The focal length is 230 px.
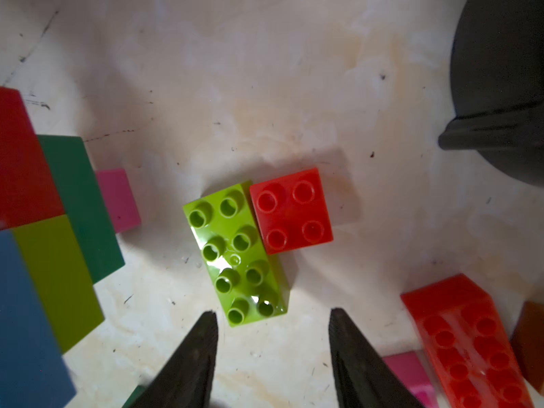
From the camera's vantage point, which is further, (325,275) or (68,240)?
(325,275)

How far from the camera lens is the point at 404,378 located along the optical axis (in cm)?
11.4

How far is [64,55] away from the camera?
4.91 inches

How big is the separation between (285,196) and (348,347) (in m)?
0.057

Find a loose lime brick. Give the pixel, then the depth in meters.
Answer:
(238, 253), 0.109 meters

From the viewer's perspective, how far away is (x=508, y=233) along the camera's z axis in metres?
0.109

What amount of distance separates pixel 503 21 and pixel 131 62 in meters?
0.158

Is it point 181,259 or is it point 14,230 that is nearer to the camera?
point 14,230

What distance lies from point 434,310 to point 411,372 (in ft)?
0.119

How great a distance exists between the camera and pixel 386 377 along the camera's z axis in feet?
0.213

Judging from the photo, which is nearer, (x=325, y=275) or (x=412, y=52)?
(x=412, y=52)

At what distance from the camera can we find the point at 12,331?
0.249ft

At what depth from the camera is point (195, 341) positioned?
8.4 centimetres

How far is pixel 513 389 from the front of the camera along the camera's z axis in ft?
0.328

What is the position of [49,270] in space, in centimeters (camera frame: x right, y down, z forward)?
(-8.6, 2.4, 8.8)

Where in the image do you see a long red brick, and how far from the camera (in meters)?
(472, 342), 0.101 meters

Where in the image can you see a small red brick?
(292, 210)

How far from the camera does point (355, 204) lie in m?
0.117

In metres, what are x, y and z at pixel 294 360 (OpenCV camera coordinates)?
(0.014, 0.088, 0.139)

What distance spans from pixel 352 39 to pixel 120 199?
139 millimetres
